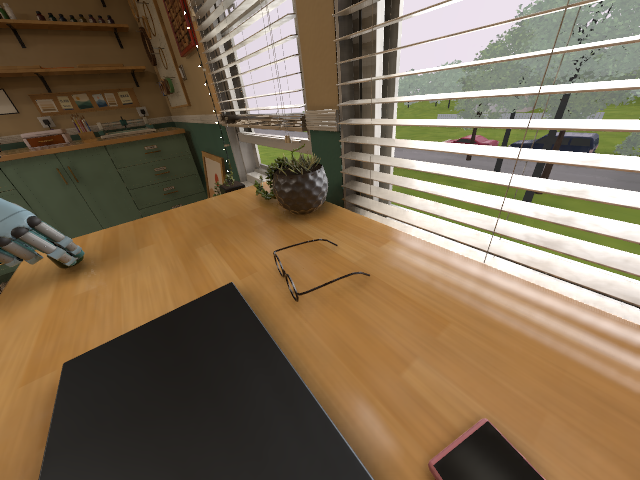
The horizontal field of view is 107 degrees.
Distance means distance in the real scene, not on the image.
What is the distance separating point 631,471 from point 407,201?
0.49 meters

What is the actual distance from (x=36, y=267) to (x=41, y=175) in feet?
6.36

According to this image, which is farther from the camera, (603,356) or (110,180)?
(110,180)

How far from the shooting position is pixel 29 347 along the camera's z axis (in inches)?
13.69

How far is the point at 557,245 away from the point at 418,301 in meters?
0.26

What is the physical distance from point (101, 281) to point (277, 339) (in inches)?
16.09

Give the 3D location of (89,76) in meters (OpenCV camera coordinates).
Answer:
(-2.068, -1.467, 2.140)

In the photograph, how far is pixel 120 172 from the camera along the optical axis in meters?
2.02

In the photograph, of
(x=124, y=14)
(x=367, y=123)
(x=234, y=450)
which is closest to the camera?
(x=234, y=450)

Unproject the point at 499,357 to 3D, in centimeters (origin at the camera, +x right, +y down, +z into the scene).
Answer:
(20.3, 13.3, 27.0)

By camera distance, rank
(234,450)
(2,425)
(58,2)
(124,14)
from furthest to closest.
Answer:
1. (124,14)
2. (58,2)
3. (2,425)
4. (234,450)

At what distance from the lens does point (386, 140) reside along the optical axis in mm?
590

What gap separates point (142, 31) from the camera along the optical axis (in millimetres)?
1896

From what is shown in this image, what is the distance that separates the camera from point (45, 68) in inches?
72.97

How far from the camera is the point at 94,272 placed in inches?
19.77

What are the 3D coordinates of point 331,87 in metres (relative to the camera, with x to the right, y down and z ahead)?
(0.031, -0.416, 0.651)

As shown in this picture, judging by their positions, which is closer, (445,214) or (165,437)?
(165,437)

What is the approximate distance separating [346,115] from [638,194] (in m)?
0.57

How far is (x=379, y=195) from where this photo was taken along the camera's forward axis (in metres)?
0.65

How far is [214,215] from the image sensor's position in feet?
2.30

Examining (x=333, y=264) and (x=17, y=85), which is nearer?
(x=333, y=264)

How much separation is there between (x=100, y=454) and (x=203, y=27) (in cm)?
157.3

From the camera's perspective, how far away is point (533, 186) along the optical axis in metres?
0.38
